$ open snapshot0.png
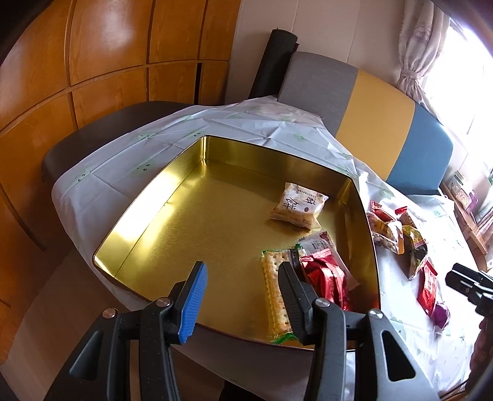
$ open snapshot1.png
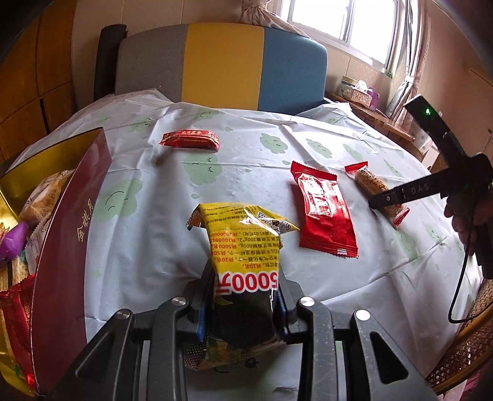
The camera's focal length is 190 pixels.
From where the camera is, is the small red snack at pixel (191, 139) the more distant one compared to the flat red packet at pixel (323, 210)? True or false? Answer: True.
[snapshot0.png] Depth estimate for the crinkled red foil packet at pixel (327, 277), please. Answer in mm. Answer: 165 mm.
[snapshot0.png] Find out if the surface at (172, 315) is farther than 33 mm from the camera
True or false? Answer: True.
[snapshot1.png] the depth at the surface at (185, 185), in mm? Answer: 182 mm.
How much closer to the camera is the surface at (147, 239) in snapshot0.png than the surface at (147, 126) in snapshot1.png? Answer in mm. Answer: 66 mm.
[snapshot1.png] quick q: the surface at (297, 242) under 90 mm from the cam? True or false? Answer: False.
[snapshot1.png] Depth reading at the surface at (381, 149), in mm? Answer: 403 mm.
